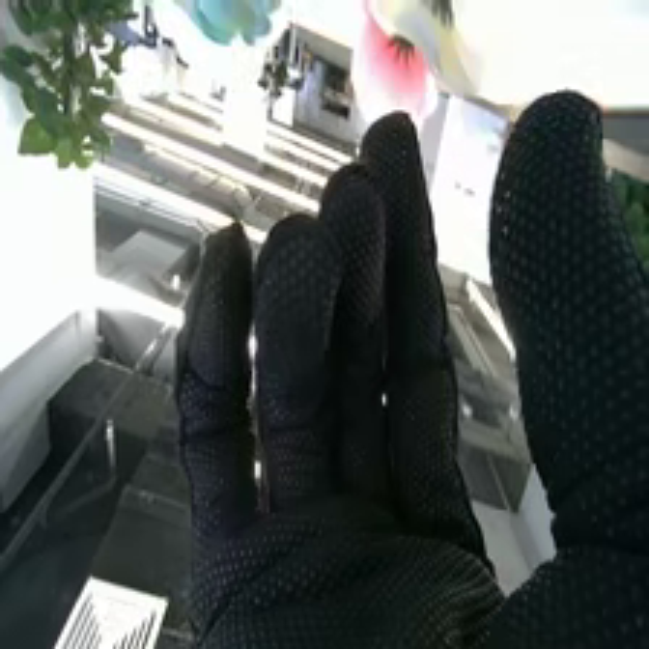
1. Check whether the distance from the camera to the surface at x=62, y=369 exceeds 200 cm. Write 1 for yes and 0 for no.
1
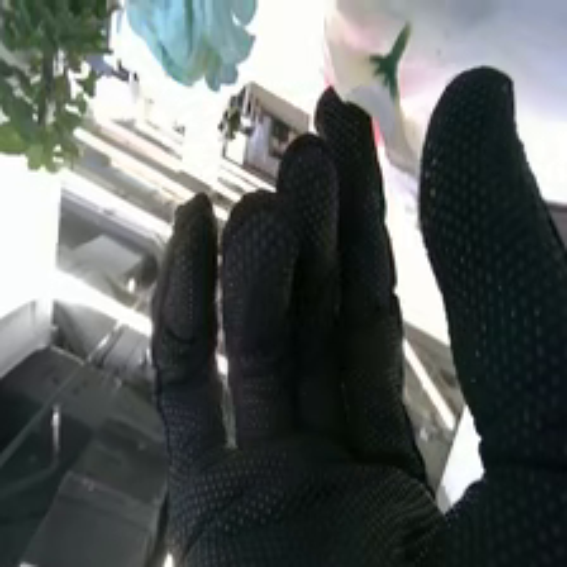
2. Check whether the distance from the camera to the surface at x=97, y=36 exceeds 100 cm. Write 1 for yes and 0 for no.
1
